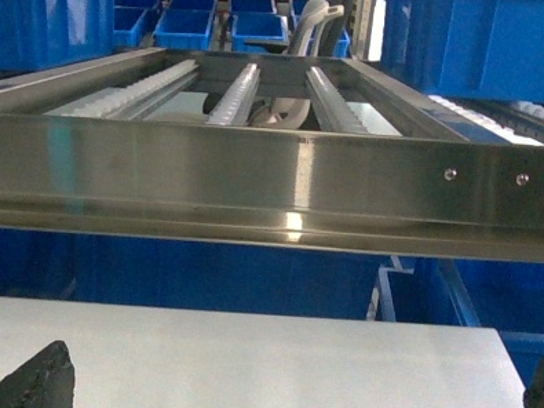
> The point at x=490, y=80: more than 50 cm from the lens or not? (yes/no)
yes
> Does the point at x=238, y=332 or the point at x=510, y=58 sit farther from the camera?
the point at x=510, y=58
> Along the viewing direction, how far away is the point at x=170, y=359? A rough figure will do.
around 47 cm
